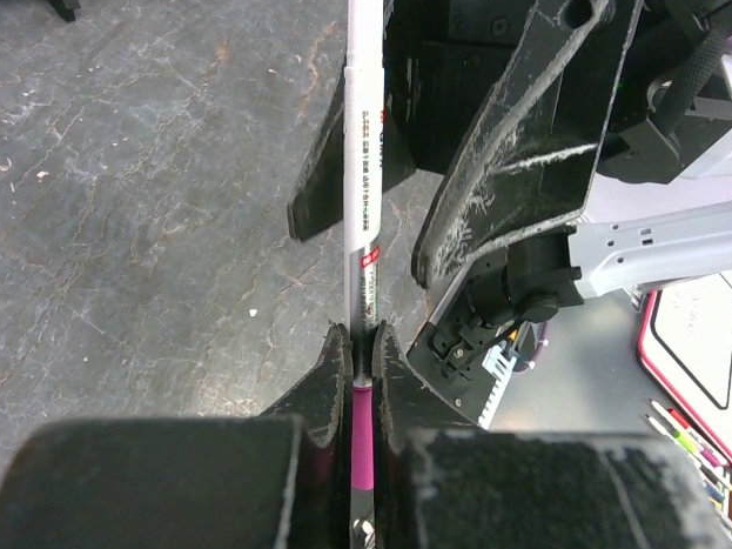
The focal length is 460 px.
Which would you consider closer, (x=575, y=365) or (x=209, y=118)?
(x=209, y=118)

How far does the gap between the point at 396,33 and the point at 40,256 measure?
33.2cm

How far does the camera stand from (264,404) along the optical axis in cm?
40.4

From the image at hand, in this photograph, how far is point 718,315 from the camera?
86.2 centimetres

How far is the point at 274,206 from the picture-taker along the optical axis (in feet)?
1.554

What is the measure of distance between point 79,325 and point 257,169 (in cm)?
22.1

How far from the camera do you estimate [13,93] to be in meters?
0.382

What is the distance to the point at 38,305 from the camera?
1.127ft

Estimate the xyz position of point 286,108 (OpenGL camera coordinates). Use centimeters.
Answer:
(-9.0, 18.8, -52.2)

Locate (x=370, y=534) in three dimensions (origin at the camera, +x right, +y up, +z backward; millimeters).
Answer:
(4, -232, -408)

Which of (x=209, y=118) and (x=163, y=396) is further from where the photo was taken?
(x=209, y=118)

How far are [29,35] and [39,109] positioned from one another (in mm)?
75

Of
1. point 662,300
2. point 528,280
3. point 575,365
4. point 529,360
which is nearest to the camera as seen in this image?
point 528,280

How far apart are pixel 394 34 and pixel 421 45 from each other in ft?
0.057

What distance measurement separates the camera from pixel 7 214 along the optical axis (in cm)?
35.2

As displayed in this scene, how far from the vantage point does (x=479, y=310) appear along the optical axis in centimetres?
54.0

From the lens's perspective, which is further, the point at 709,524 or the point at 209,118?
the point at 209,118

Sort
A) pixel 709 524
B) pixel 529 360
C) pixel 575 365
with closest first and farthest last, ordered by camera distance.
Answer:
pixel 709 524
pixel 529 360
pixel 575 365

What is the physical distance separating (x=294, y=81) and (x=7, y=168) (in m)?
0.303

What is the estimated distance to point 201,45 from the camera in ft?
1.614

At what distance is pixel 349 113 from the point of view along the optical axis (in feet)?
0.385

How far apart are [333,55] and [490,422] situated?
490 mm

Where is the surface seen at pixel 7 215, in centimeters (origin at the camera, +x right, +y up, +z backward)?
(-27.4, 4.5, -35.2)
